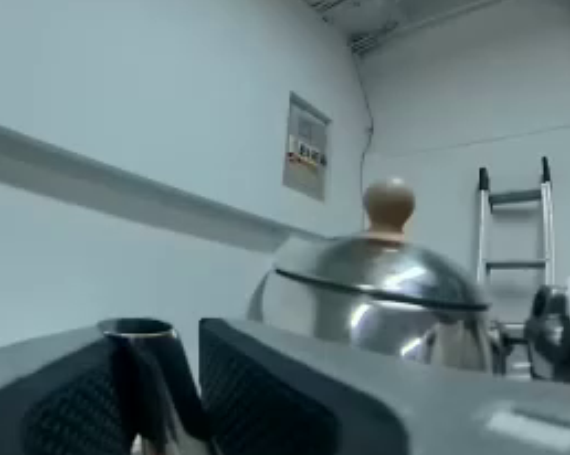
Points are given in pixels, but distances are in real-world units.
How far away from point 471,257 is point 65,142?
2.187m

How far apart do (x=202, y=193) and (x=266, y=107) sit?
640 mm

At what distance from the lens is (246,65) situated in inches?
60.88

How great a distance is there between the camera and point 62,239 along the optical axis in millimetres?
1006

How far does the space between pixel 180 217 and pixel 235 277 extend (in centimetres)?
45.1

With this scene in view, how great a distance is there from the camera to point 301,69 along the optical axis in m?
1.942

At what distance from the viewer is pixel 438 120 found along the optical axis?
7.422ft

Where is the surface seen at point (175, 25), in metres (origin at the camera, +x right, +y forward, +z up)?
(-0.427, 1.197, 0.862)

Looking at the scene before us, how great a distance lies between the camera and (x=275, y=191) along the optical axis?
5.523 feet

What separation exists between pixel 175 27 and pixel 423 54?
1.963m

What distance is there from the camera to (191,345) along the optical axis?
147.9cm

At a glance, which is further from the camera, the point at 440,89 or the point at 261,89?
the point at 440,89

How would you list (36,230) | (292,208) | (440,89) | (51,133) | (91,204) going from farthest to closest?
(440,89) > (292,208) > (91,204) > (36,230) > (51,133)

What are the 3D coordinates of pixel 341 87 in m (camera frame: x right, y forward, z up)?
(0.442, 2.339, 0.988)

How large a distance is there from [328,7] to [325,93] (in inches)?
27.06

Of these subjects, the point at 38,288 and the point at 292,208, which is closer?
the point at 38,288

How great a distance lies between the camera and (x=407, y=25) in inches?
92.17

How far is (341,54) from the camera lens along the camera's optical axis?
7.908ft

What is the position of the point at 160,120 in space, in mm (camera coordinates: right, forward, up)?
(-458, 1146, 402)

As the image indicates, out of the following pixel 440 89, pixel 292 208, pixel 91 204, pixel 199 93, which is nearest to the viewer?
pixel 91 204

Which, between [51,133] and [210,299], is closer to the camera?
[51,133]

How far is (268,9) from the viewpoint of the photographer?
1.728m

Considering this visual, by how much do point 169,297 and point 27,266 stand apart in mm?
612
